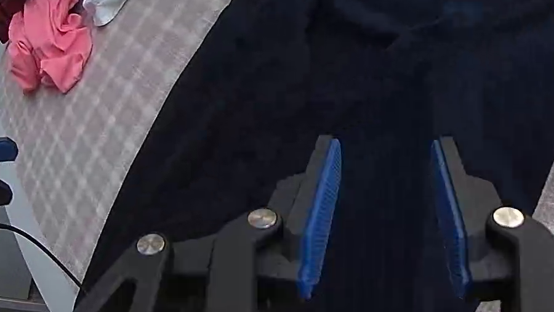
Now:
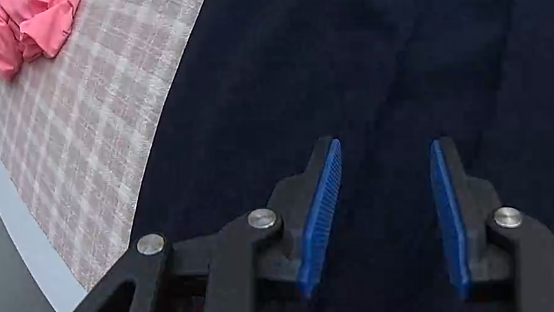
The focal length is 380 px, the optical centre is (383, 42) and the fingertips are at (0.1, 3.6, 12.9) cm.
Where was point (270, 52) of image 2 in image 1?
[192, 157]
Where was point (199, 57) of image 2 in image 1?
[158, 141]
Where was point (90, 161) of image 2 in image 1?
[80, 182]
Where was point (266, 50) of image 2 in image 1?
[190, 154]
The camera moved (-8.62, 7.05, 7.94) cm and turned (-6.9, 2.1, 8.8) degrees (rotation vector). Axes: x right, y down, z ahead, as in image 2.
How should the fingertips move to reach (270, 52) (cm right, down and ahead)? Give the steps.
Match in image 1: (192, 157)
Lens distortion: too large to triangulate
Estimated depth: about 18.6 cm
Right of the camera: about -5.7 cm
Down from the camera: about 0.5 cm
From the fingertips = (right, down, depth) - fingertips = (-5.7, 0.5, 18.6) - (0.1, 3.6, 12.9) = (-5.8, -3.1, 5.7) cm
Would the fingertips close on that exact spot? no
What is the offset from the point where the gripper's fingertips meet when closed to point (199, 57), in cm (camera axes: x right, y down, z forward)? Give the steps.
Match in image 1: (158, 141)
Lens distortion: too large to triangulate
Estimated depth: about 19.4 cm
Right of the camera: about -10.3 cm
Down from the camera: about 0.8 cm
From the fingertips = (right, down, depth) - fingertips = (-10.3, 0.8, 19.4) - (0.1, 3.6, 12.9) = (-10.4, -2.8, 6.5) cm
Would the fingertips close on that exact spot? no
